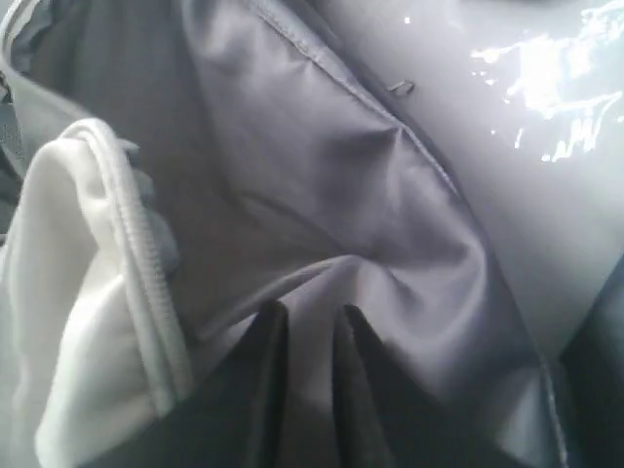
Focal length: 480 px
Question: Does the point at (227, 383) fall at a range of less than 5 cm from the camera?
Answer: no

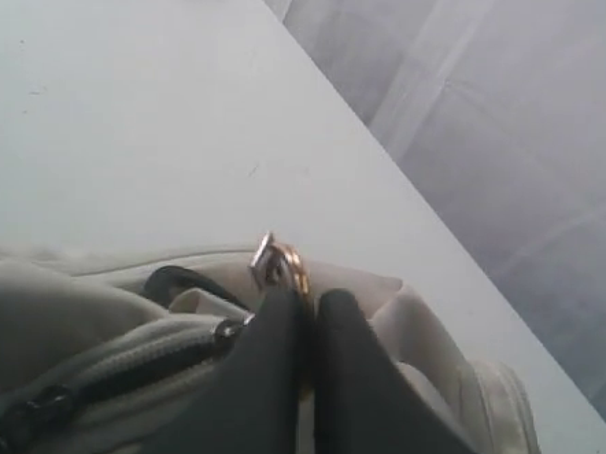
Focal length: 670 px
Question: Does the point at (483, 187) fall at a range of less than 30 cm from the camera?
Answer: no

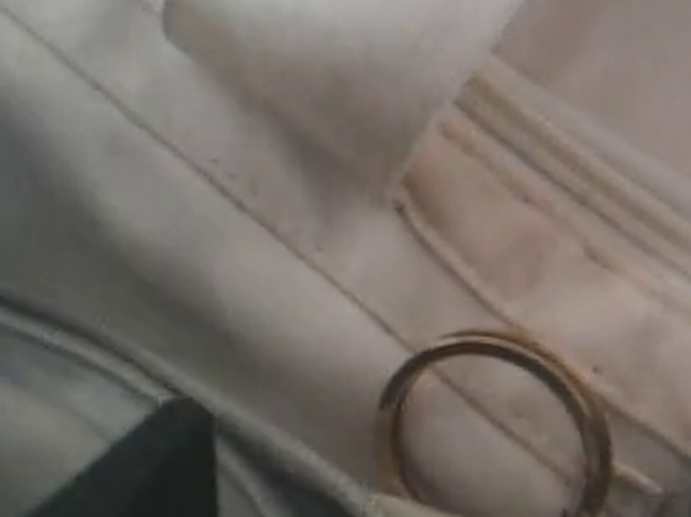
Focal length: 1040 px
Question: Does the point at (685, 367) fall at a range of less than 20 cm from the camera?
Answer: yes

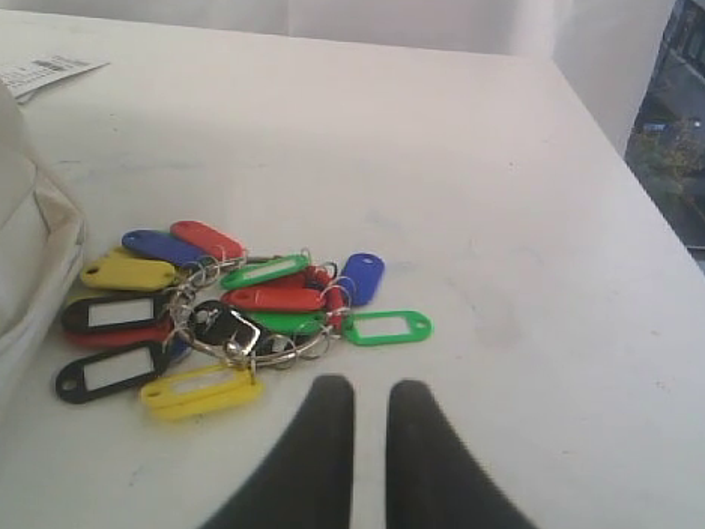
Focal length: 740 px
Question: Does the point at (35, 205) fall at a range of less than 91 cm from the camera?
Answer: yes

